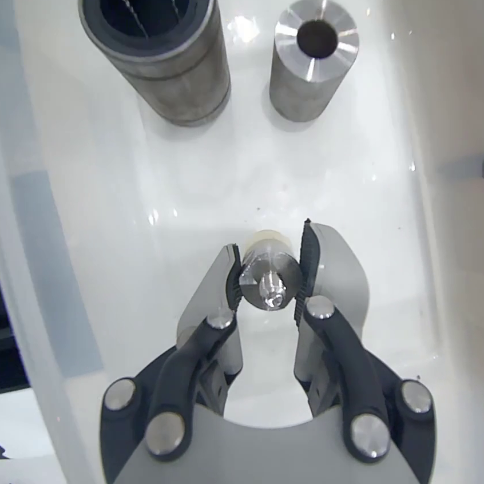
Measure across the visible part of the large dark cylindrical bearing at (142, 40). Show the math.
True span: about 4.7 cm
Opposite edges: (98, 48), (220, 28)
Apparent span = sqrt((220 - 98)^2 + (48 - 28)^2) = 124 px
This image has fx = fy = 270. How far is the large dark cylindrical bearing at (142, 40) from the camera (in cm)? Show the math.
Distance from the camera = focal length * true span / apparent span = 270 * 4.7 / 124 = 10.2 cm
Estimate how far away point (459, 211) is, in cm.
15.0
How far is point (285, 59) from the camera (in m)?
0.12
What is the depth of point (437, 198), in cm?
16.7
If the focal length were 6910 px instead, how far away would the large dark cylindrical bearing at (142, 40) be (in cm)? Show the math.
Distance from the camera = focal length * true span / apparent span = 6910 * 4.7 / 124 = 261.9 cm
